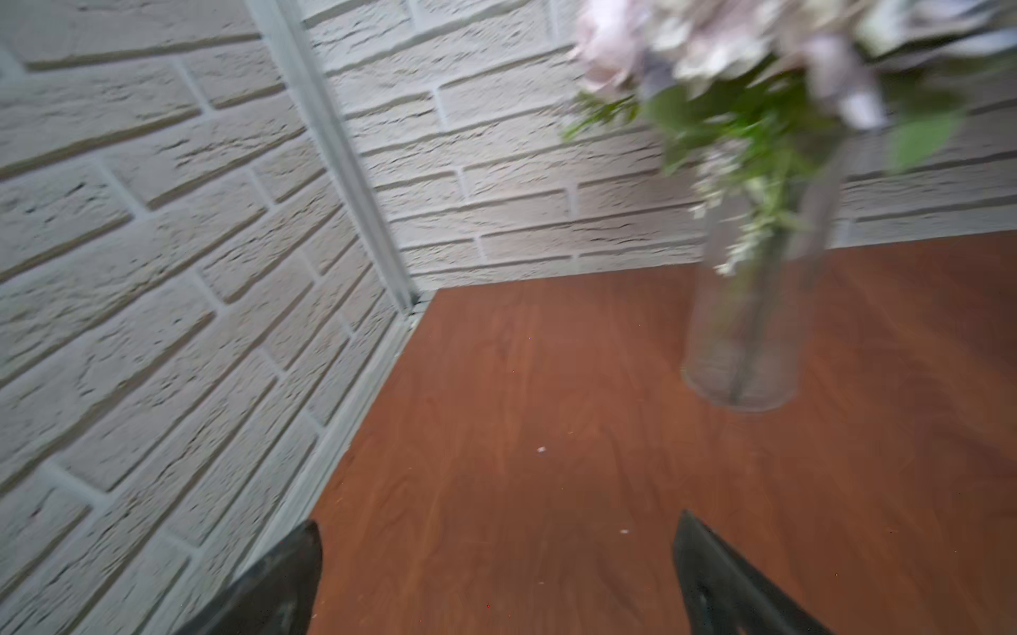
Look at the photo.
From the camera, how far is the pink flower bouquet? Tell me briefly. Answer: Depth: 0.141 m.
